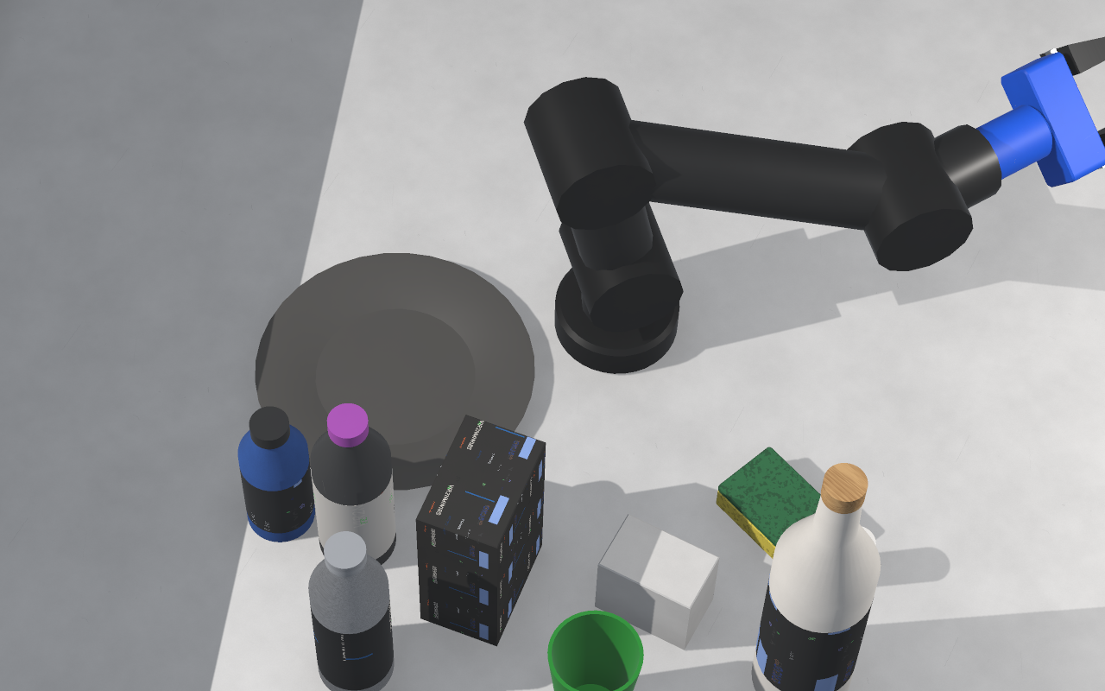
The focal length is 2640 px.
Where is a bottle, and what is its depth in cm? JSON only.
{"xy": [351, 617], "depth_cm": 189.8}
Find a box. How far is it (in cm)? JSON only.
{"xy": [481, 529], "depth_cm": 190.7}
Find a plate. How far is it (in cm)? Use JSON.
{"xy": [398, 356], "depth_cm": 217.1}
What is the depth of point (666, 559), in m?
1.999
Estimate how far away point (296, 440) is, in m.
2.001
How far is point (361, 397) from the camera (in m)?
2.149
